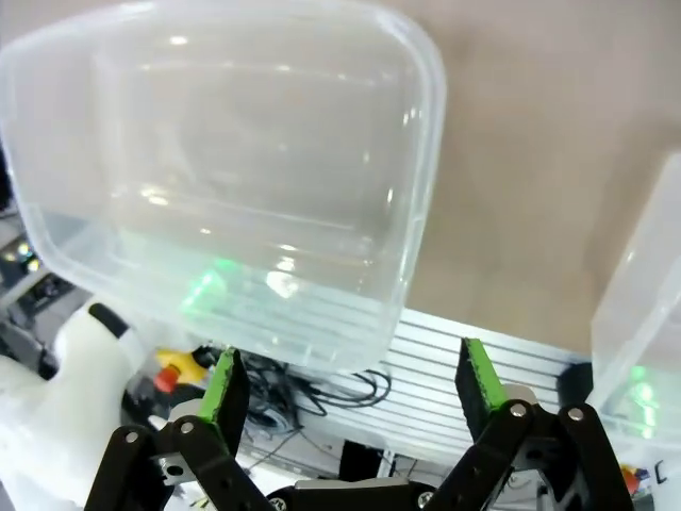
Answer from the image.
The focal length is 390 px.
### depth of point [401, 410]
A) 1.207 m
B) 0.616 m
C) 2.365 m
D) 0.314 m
B

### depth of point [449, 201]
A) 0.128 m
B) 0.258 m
B

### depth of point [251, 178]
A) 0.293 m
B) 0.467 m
A

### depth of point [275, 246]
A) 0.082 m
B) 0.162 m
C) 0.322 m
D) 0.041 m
C

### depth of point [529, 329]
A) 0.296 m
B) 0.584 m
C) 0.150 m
A

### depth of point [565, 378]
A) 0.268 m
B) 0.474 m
B

